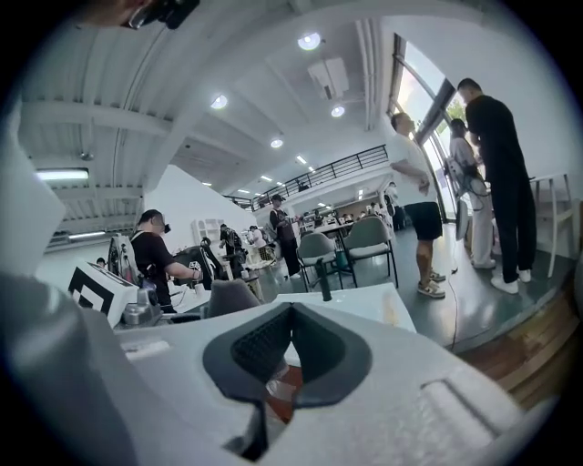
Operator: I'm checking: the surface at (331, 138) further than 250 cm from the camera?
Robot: Yep
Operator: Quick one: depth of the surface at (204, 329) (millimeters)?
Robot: 59 mm
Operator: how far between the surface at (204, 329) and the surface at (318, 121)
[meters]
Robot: 6.171 m
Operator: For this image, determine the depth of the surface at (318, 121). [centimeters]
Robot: 434.4 cm
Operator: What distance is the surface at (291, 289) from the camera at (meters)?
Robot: 2.199 m
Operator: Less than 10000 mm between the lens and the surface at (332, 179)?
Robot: Yep
